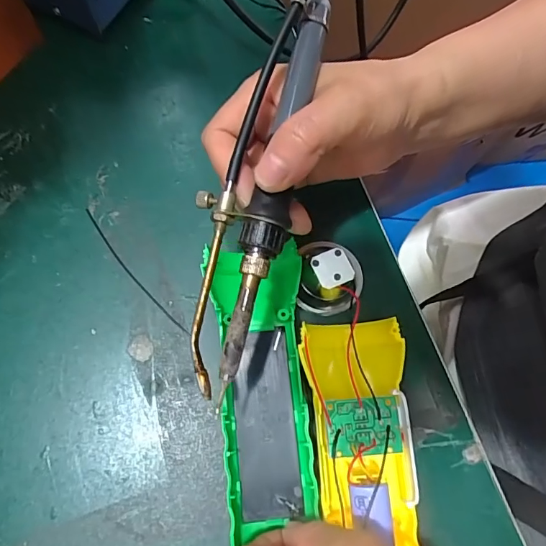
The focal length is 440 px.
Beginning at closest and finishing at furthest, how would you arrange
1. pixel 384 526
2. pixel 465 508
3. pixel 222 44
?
1. pixel 384 526
2. pixel 465 508
3. pixel 222 44

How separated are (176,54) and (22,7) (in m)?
0.10

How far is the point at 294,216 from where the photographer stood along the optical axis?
201 millimetres

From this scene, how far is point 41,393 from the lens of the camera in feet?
0.77

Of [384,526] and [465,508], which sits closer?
[384,526]

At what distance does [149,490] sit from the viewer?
0.734ft

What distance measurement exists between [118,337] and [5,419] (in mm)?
70

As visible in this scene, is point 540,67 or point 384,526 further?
point 540,67

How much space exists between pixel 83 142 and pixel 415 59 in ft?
0.69

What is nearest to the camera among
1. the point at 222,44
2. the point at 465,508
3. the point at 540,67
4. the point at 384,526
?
the point at 384,526

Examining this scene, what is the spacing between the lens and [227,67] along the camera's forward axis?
313 millimetres

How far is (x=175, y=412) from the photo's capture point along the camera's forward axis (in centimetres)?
23.6

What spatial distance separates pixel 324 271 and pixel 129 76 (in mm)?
200

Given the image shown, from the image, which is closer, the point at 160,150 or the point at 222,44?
the point at 160,150

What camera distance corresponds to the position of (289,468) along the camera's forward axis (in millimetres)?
224

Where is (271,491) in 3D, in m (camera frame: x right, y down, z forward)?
(-0.001, 0.110, 0.221)

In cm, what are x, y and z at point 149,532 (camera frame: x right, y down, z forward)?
(-6.1, 12.9, 21.8)

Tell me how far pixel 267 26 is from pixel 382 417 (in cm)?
28.0

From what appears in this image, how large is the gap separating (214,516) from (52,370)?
116 mm

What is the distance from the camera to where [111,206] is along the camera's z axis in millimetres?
271

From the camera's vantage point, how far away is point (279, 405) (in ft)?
0.76

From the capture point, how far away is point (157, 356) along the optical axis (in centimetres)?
24.4

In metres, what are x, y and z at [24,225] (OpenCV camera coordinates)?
(-0.153, -0.029, 0.266)
